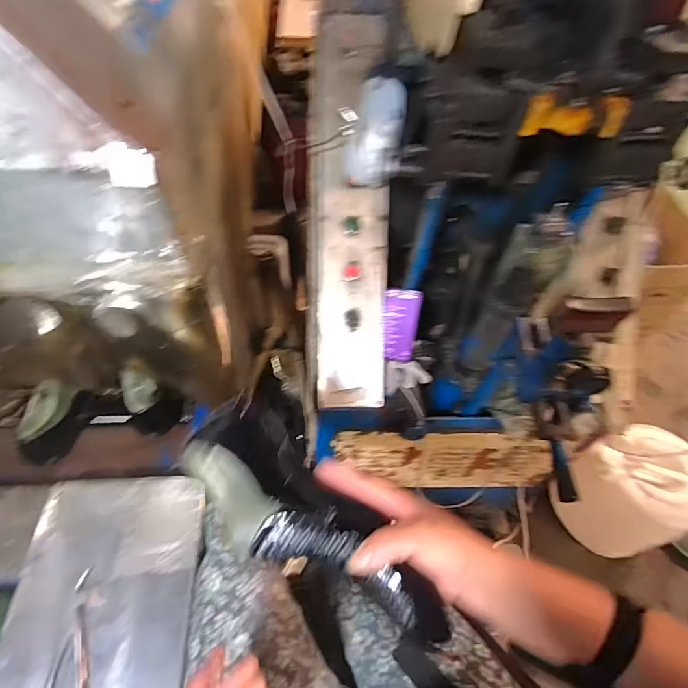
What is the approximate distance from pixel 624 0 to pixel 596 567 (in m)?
1.439

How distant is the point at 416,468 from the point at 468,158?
68.4 cm

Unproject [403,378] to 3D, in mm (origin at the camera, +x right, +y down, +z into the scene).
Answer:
(127, 79, 958)

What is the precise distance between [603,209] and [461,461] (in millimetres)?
616

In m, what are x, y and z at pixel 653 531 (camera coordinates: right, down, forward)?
(0.801, 0.492, 1.138)

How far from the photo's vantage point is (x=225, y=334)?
0.658 m

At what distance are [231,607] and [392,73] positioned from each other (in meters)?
0.838

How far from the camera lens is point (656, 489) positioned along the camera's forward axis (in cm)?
119.2

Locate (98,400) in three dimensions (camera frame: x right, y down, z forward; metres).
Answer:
(-0.446, 0.105, 0.769)

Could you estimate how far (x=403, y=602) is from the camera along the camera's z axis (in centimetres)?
32.9

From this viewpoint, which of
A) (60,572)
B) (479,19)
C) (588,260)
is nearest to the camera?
(60,572)

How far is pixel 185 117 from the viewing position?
490 mm

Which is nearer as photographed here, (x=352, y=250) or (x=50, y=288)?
(x=50, y=288)

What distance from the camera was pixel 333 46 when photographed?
88.5 cm

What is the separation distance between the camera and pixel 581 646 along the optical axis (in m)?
0.326

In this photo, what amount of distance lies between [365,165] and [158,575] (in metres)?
0.725

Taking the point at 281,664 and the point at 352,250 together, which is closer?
the point at 281,664

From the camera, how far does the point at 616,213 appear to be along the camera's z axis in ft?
2.803

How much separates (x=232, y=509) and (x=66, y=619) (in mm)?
336

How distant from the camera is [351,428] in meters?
0.959

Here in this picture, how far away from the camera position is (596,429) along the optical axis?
36.19 inches

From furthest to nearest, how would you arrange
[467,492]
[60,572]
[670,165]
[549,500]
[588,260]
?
[549,500]
[467,492]
[588,260]
[670,165]
[60,572]

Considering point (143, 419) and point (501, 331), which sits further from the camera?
point (501, 331)
